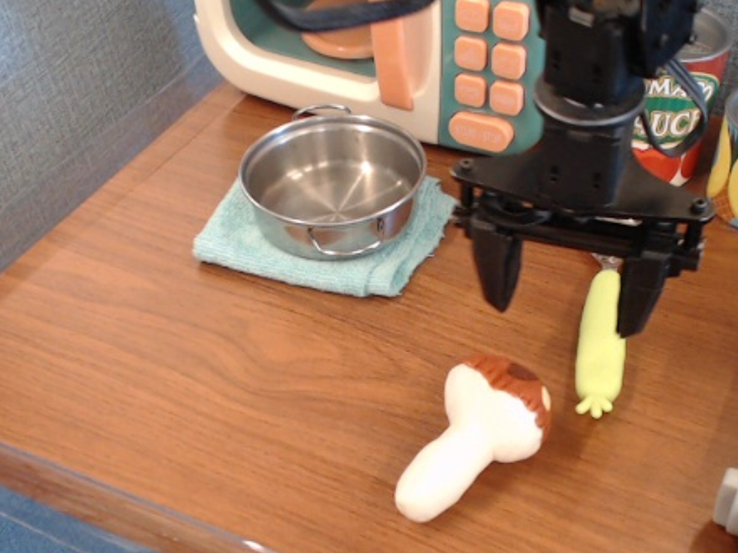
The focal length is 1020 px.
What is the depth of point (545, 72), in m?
0.355
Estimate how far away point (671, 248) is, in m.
0.391
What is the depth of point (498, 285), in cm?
43.0
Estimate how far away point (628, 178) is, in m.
0.397
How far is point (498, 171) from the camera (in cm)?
40.3
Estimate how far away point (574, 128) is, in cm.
35.2
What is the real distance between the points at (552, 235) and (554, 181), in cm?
3.3
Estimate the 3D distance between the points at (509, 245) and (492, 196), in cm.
2.3
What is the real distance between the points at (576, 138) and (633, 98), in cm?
2.4
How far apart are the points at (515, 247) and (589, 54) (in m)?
0.113
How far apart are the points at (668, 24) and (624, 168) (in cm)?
7.5
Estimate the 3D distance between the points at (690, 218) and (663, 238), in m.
0.015
